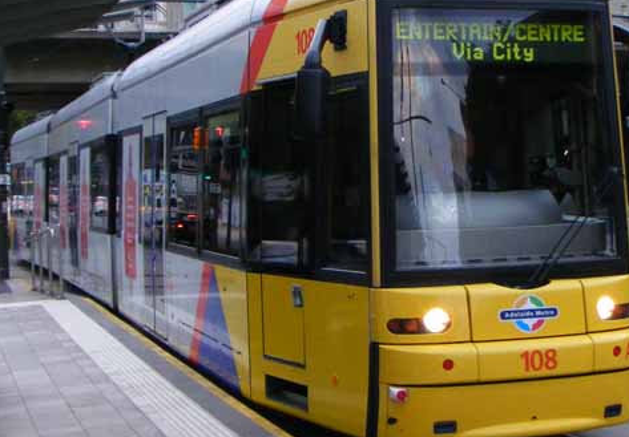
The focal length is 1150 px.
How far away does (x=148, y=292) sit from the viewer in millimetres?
13060

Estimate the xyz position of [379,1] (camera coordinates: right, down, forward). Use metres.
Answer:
(0.41, -1.38, 7.26)

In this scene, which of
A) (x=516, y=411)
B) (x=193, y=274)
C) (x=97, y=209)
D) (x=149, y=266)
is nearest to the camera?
(x=516, y=411)

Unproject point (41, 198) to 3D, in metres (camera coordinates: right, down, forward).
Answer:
(-5.72, -0.42, 23.85)

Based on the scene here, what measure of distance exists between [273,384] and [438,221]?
2045mm

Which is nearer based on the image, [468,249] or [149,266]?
[468,249]

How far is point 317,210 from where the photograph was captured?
7698 millimetres

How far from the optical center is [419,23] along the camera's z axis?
7.35 meters

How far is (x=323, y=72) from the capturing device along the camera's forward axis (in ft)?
22.6

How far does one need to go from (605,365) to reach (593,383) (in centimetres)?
14

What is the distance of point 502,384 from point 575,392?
531mm

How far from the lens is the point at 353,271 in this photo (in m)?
7.31

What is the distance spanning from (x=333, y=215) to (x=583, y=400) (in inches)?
77.0

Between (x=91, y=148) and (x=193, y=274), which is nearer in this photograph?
(x=193, y=274)

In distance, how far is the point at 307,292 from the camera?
25.6ft

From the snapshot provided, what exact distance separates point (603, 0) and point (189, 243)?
15.1ft

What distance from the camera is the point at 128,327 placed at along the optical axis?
1407 centimetres

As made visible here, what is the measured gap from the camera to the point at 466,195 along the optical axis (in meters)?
7.32

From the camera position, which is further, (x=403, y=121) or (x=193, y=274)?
(x=193, y=274)

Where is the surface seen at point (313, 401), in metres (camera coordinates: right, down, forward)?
(-0.01, 1.24, 7.82)

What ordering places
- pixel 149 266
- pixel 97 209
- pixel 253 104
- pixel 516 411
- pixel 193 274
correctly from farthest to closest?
1. pixel 97 209
2. pixel 149 266
3. pixel 193 274
4. pixel 253 104
5. pixel 516 411

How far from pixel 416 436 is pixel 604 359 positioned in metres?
1.35

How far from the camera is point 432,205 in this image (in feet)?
23.8
